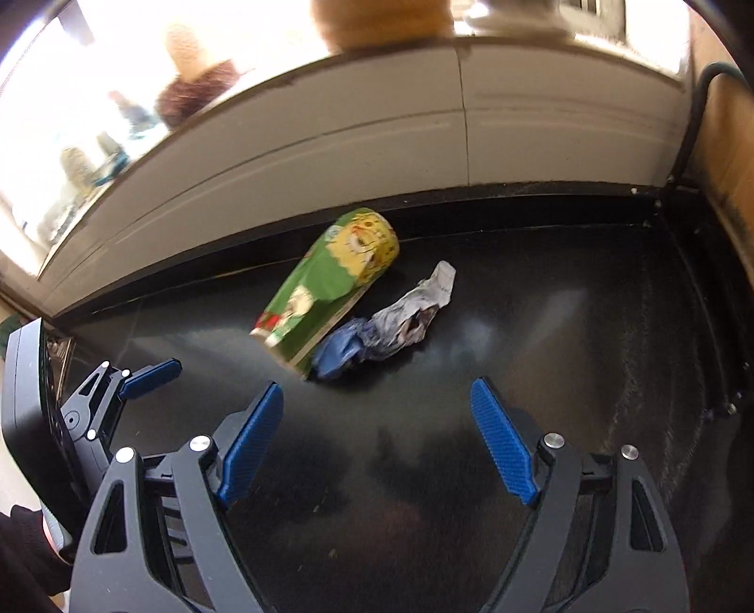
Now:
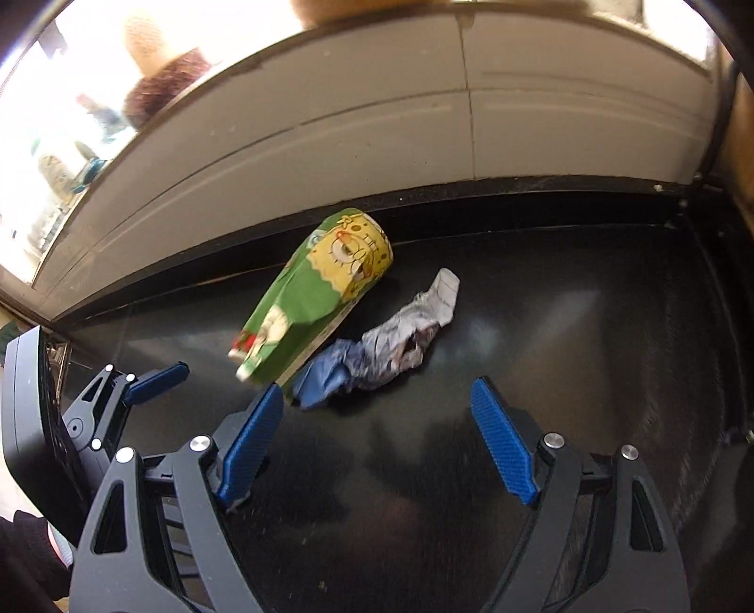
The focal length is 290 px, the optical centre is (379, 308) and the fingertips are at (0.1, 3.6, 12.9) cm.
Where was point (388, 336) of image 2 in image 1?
[395, 314]
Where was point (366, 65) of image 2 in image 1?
[380, 88]
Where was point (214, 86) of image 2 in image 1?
[250, 96]
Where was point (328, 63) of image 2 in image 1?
[348, 85]
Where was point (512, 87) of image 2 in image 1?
[503, 107]
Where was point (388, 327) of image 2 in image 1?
[395, 308]
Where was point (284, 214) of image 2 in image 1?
[300, 213]
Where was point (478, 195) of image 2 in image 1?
[472, 199]
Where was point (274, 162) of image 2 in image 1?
[294, 167]
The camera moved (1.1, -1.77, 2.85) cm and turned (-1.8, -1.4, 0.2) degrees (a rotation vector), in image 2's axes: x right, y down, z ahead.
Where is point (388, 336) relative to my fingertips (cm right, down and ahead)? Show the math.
Same point in image 1: (395, 314)
Lens distortion: small
Without the rotation = (395, 314) rotated by (1.8, 1.4, -0.2) degrees = (402, 305)
Disparity in y = 305 - 336 = -31 px
Pixels from centre = 305 - 308 = -3 px
Depth = (focal length × move down - pixels from centre × move ahead) / disparity = (290 × (-1.77) - (-3) × 2.85) / (-31) = (-513.3 - (-8.55)) / (-31) = -504.75 / (-31) = 16.3 cm
Right of the camera = (x - centre x) × depth / focal length = (388 - 379) × 16.3 / 290 = 0.5 cm
Down from the camera = (y - centre y) × depth / focal length = (336 - 308) × 16.3 / 290 = 1.6 cm
Offset = (right, down, depth) - fingertips = (0.5, 1.6, 16.3) - (0.1, 3.6, 12.9) = (0.4, -2.0, 3.4) cm
Is that point where the fingertips would close? no
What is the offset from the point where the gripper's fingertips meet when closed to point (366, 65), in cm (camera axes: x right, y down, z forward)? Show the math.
Same point in image 1: (380, 88)
Lens distortion: too large to triangulate
Estimated depth ≈ 11.6 cm
Right of the camera ≈ -0.7 cm
Down from the camera ≈ -13.2 cm
Offset = (right, down, depth) - fingertips = (-0.7, -13.2, 11.6) - (0.1, 3.6, 12.9) = (-0.8, -16.8, -1.3) cm
Is that point where the fingertips would close? no
